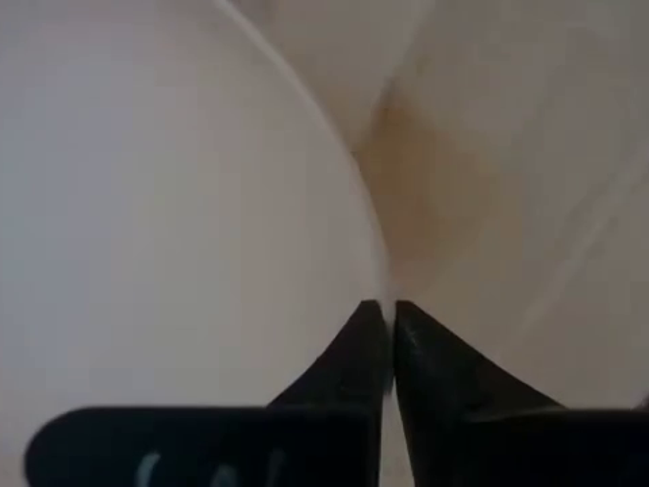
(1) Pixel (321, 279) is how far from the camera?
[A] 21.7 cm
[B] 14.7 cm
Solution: B
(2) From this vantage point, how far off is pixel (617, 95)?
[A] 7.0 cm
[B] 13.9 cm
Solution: B
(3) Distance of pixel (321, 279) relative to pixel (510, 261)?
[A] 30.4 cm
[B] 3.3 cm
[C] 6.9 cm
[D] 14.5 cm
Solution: C
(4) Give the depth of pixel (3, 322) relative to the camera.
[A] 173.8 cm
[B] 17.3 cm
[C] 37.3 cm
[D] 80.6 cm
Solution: B
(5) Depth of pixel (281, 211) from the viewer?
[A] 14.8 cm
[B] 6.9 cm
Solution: A
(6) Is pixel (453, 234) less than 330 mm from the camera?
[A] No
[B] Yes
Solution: B
